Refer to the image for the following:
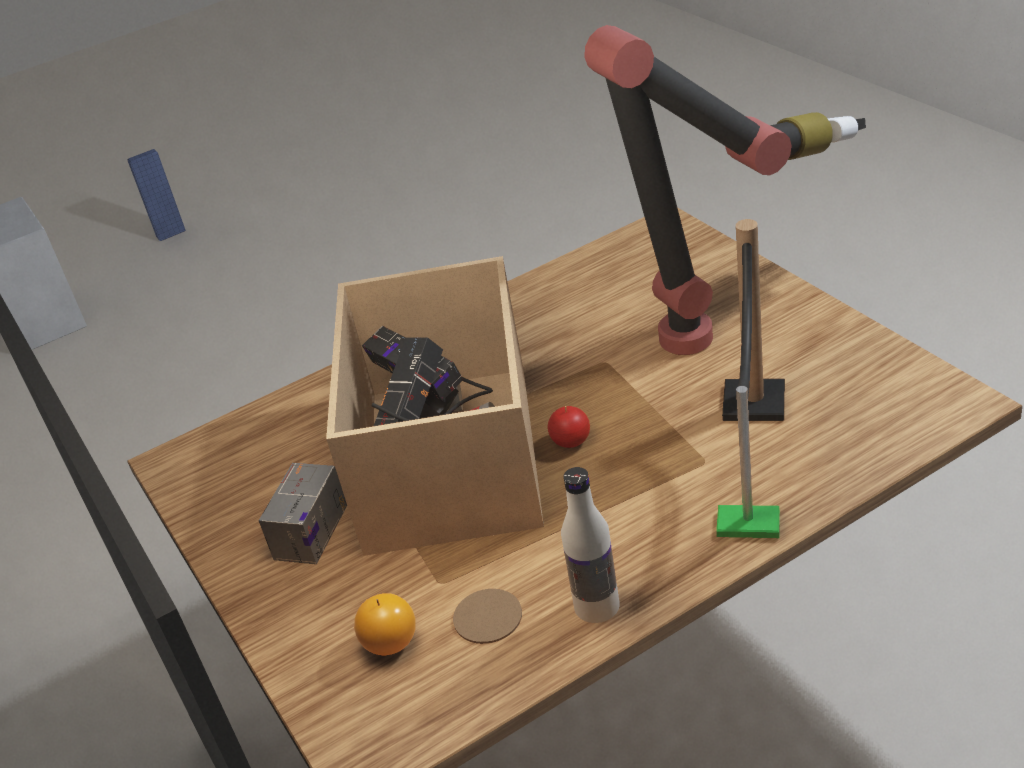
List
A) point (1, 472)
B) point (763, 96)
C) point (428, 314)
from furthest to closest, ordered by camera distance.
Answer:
point (763, 96)
point (1, 472)
point (428, 314)

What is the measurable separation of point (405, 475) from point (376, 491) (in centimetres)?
4.9

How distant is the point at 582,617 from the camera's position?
1.62 metres

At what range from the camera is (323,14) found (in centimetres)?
547.6

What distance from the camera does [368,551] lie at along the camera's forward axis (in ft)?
5.80

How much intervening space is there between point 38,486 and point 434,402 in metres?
1.70

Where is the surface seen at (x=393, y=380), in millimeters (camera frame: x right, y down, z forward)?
(-169, -5, 1775)

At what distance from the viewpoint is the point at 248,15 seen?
5.61 meters

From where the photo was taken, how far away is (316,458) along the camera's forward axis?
6.440 ft

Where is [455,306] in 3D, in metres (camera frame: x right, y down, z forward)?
(-0.089, -0.123, 1.971)

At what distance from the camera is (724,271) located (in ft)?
7.22

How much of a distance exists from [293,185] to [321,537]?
2.64 m

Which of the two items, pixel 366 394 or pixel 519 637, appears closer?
pixel 519 637

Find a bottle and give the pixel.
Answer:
(588, 552)

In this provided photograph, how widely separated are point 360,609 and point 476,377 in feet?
1.84

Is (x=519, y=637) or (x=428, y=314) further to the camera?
(x=428, y=314)

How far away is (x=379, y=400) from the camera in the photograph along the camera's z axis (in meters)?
2.05

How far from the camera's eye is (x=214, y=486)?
76.64 inches
